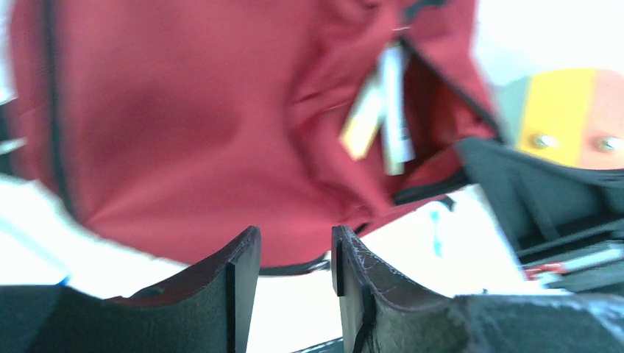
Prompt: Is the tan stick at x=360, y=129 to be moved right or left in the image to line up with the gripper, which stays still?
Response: left

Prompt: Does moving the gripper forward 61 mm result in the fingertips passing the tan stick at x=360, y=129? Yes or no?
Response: no

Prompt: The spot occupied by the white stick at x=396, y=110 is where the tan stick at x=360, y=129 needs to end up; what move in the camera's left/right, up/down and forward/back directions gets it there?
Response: 31 mm to the right, 16 mm up, 2 mm back

